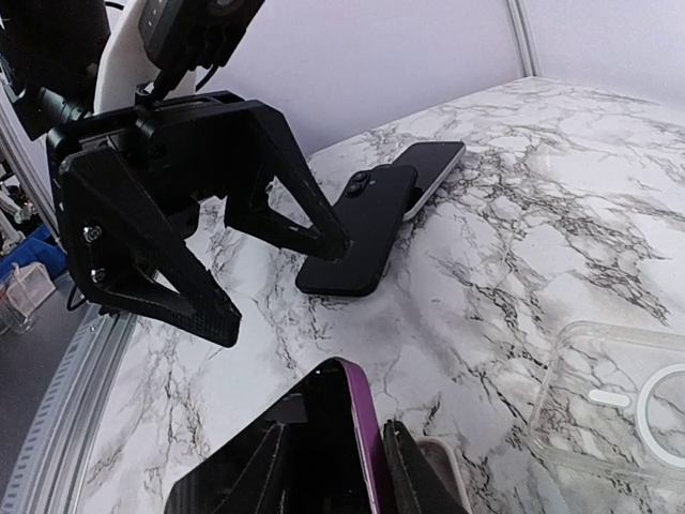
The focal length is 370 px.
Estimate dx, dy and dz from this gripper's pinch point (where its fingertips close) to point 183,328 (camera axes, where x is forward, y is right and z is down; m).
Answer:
(0.026, -0.053, -0.026)

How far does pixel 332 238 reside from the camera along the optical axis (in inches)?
6.20

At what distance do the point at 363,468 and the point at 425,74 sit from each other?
693 mm

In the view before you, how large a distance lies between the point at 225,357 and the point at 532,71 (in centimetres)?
75.7

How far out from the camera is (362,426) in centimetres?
8.5

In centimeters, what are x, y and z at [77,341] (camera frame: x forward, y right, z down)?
(37.6, -31.9, 10.8)

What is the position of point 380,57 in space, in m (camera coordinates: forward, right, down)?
(0.600, 0.085, -0.356)

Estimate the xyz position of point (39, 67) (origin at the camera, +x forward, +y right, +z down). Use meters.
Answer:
(0.125, -0.145, -0.091)

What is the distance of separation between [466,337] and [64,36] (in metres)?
0.263

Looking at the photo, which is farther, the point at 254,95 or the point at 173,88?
the point at 254,95

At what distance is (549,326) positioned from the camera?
0.578 ft

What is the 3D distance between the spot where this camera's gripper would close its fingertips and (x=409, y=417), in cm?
8.7

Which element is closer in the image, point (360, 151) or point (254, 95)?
point (360, 151)

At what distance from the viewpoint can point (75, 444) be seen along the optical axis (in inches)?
8.84

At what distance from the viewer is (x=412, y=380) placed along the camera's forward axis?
18.6cm

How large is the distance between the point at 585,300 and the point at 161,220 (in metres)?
0.215

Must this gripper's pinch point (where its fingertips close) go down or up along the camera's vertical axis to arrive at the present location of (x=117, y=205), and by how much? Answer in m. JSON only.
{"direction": "up", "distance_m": 0.067}

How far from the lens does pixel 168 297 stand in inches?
4.80

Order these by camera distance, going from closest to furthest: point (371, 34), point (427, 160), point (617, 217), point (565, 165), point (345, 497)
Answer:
point (345, 497) < point (617, 217) < point (565, 165) < point (427, 160) < point (371, 34)

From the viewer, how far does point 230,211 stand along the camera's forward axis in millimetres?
190

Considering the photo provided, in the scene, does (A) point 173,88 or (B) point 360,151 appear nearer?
(A) point 173,88

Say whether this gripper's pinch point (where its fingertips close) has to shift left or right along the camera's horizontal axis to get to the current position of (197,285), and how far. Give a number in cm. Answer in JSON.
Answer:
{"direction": "left", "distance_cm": 4.2}

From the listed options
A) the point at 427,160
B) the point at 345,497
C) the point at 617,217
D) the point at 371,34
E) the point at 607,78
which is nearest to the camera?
the point at 345,497

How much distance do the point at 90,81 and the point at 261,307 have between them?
208 millimetres

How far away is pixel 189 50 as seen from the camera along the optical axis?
4.52 inches

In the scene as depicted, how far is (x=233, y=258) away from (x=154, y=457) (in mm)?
232

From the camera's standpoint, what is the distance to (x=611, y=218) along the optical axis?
219 millimetres
